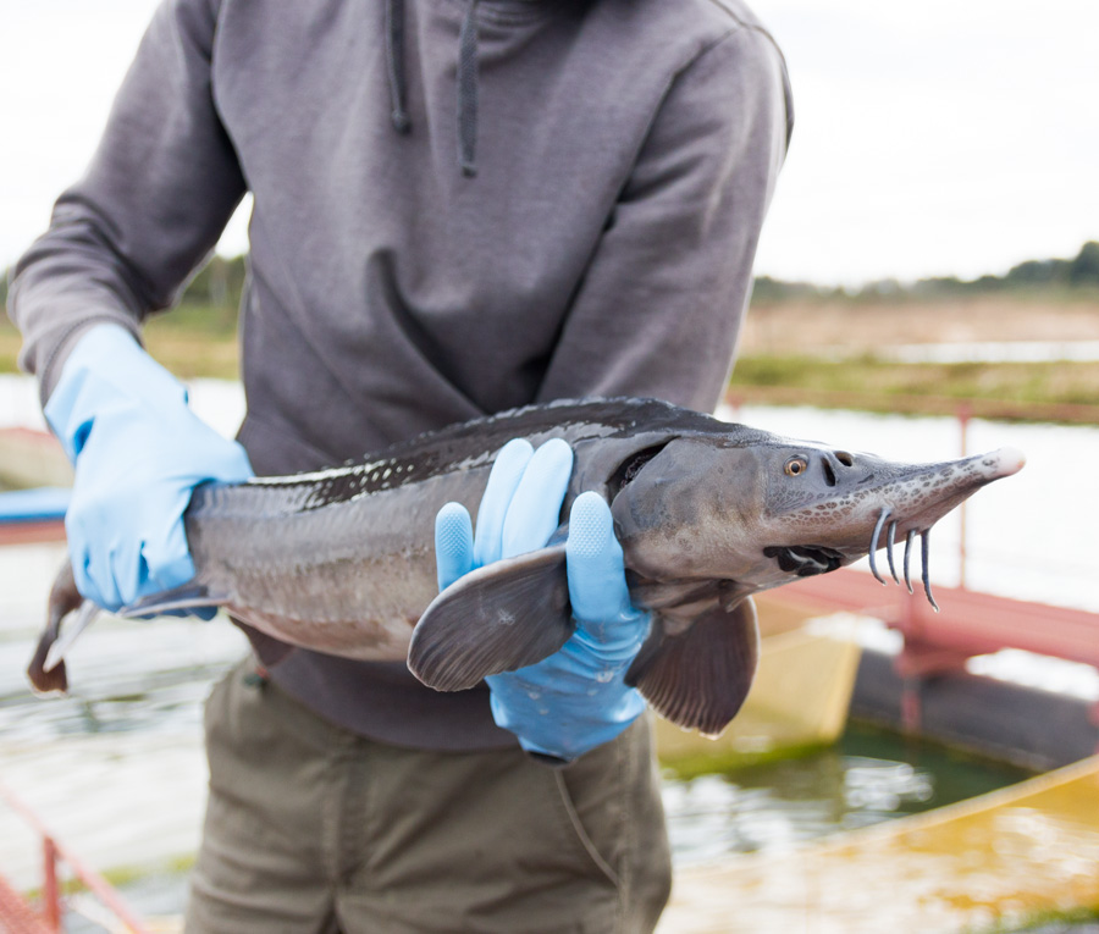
### Does the blue rubber glove @ (x=597, y=598) measure less than 0.08m from side to side? Reply YES or NO.
NO

### closest to cam between the olive green pants @ (x=418, y=830) and the blue rubber glove @ (x=597, y=598)?
blue rubber glove

### If you measured straight from the hoodie sleeve @ (x=681, y=235) to the olive green pants @ (x=418, y=830) with a ruler, what would you get? Give it in m. Round it. Digits only.
0.5

